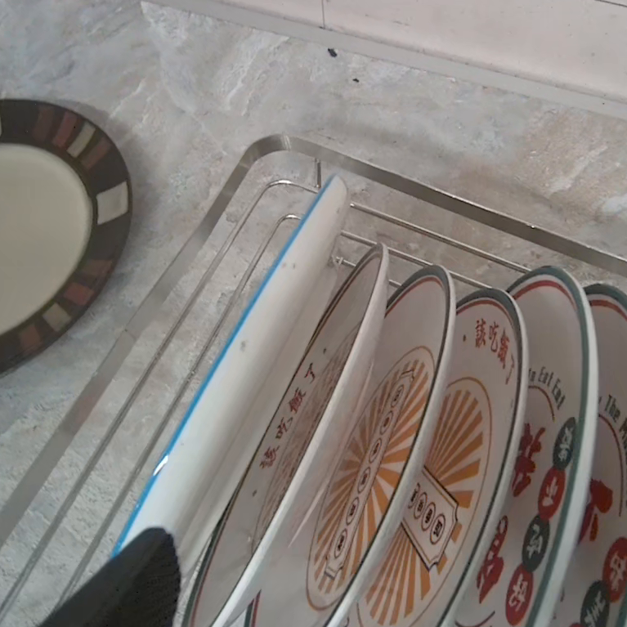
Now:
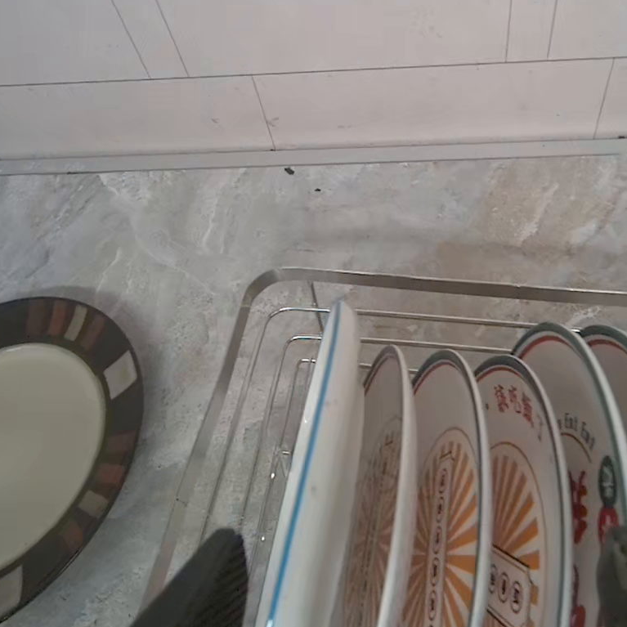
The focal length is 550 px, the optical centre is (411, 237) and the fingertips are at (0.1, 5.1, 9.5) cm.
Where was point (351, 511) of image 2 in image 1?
[285, 388]
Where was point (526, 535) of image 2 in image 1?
[465, 472]
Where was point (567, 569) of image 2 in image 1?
[494, 516]
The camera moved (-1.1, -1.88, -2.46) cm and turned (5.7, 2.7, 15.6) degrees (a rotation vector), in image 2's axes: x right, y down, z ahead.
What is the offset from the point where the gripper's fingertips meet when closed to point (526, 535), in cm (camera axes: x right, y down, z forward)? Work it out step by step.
Match in image 1: (465, 472)
Lens distortion: small, but non-square pixels can throw off triangulation
Estimated depth ≈ 19.0 cm
Right of the camera ≈ 4.0 cm
Down from the camera ≈ 9.6 cm
Offset = (right, down, depth) - fingertips = (4.0, 9.6, 19.0) - (0.1, 5.1, 9.5) = (3.9, 4.5, 9.5) cm
Between the fingers? no
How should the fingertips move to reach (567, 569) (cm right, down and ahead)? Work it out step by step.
Match in image 1: (494, 516)
Lens distortion: small, but non-square pixels can throw off triangulation
Estimated depth ≈ 17.3 cm
Right of the camera ≈ 4.9 cm
Down from the camera ≈ 9.7 cm
Offset = (right, down, depth) - fingertips = (4.9, 9.7, 17.3) - (0.1, 5.1, 9.5) = (4.8, 4.6, 7.8) cm
Between the fingers? no
